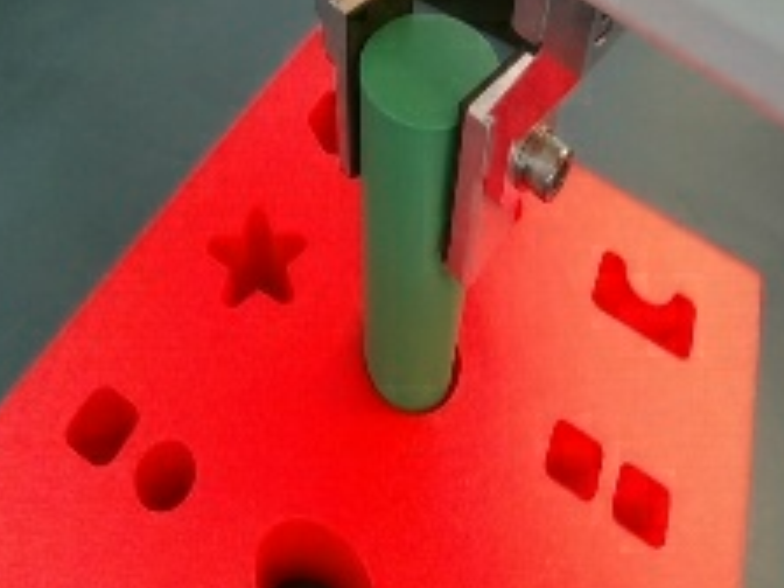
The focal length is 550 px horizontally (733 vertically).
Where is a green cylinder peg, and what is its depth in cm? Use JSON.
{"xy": [418, 71], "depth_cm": 12.4}
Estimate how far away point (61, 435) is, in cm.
16.8
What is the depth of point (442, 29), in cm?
13.1
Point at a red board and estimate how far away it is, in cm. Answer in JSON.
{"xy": [551, 554], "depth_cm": 17.0}
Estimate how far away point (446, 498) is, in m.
0.174
